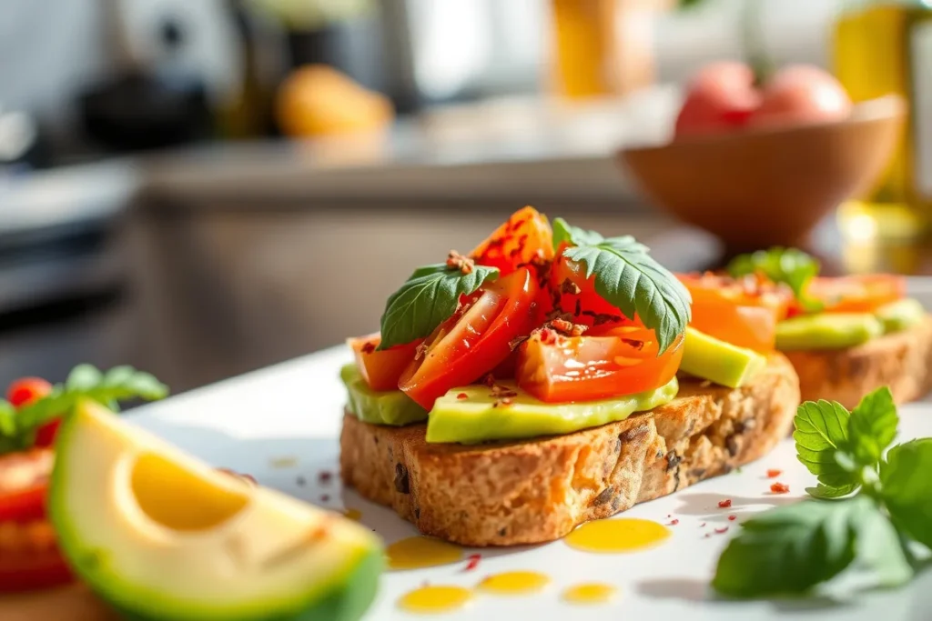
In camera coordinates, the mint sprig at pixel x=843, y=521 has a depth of 28.8 cm.
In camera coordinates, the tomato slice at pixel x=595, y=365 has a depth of 33.6 cm.
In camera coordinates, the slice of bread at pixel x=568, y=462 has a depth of 33.4 cm.
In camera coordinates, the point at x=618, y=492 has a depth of 34.5 cm.
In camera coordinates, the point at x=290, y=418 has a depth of 42.3 cm.
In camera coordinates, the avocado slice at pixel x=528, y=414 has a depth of 32.9 cm.
